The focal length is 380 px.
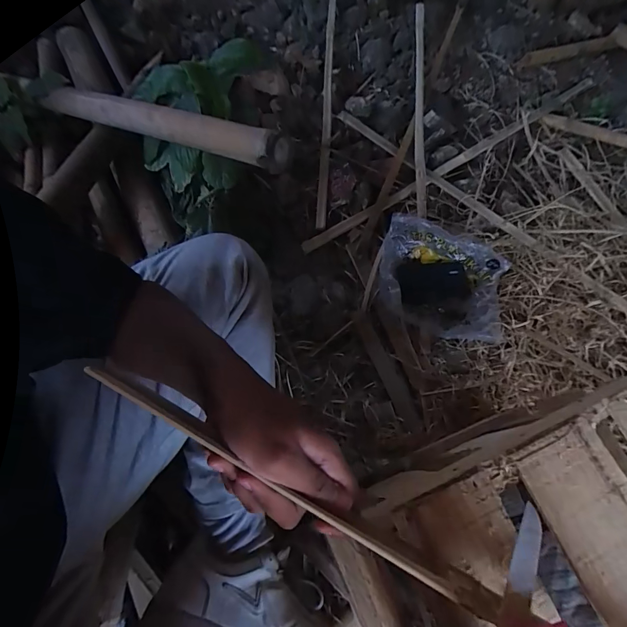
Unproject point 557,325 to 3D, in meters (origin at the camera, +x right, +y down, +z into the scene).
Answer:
(0.488, 0.023, 0.755)

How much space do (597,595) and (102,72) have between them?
125.6 centimetres

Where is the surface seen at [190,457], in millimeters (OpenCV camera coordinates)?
(-167, 195, 511)

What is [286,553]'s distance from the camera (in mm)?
505

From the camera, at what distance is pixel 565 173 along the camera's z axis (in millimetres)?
948

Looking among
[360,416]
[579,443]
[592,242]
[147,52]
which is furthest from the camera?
[147,52]

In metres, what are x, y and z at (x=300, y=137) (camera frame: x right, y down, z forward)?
(-0.035, -0.464, 0.992)

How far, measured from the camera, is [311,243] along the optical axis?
851 millimetres

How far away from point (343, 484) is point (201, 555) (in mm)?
307

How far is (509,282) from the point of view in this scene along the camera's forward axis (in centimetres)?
81.0

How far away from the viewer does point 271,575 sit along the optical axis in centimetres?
47.2

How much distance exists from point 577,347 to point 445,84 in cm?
76.7

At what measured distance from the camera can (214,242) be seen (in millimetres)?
550

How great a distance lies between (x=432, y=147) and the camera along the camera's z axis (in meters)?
0.968

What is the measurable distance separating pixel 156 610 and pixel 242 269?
0.419 m

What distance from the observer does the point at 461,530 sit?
0.990 feet

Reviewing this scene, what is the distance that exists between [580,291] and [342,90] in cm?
78.8

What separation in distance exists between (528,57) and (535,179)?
38.0cm

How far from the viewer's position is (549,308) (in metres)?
0.769

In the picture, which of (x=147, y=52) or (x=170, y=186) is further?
(x=147, y=52)

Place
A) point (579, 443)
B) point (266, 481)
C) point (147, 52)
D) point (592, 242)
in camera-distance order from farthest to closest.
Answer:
point (147, 52), point (592, 242), point (579, 443), point (266, 481)

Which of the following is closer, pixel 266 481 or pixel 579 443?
pixel 266 481
